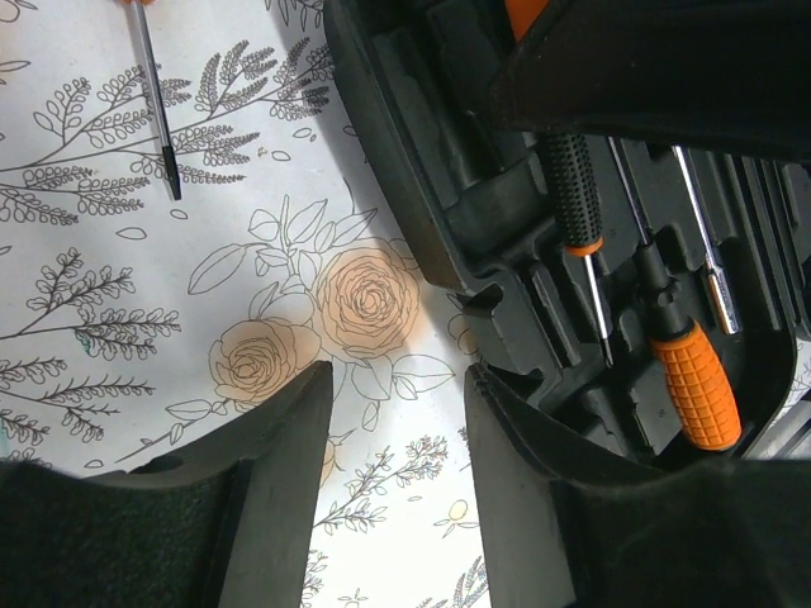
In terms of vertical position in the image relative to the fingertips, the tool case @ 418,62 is further up.
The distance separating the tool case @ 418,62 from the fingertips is 9.0 cm.
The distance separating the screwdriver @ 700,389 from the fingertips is 13.7 cm.
